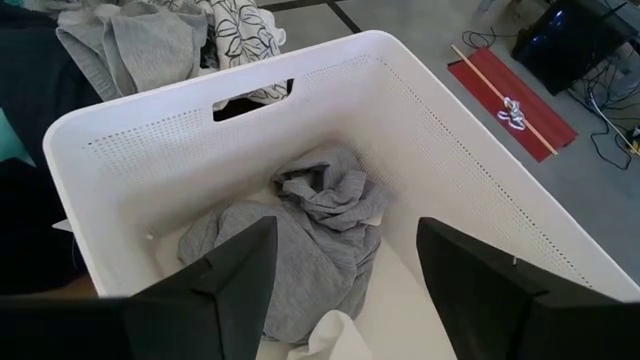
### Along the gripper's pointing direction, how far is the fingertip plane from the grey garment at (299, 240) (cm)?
21.1

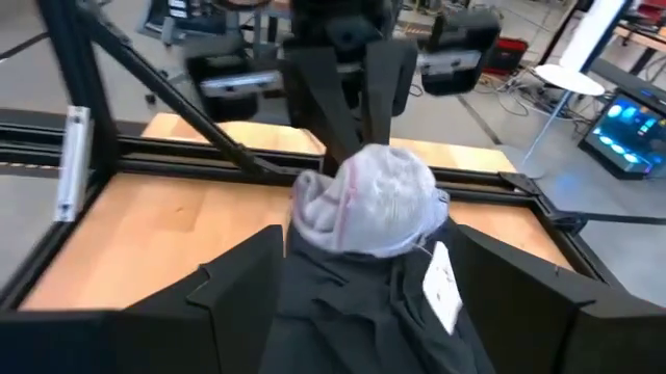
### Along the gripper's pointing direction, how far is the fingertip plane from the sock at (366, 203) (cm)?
3.4

